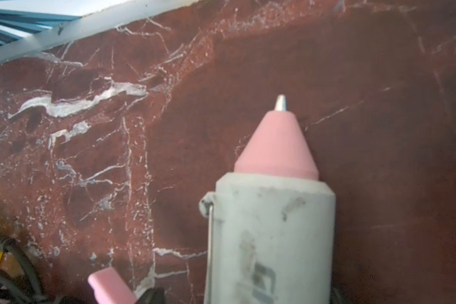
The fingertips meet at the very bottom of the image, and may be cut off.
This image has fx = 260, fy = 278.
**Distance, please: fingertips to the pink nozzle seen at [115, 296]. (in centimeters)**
About 5.2 cm.

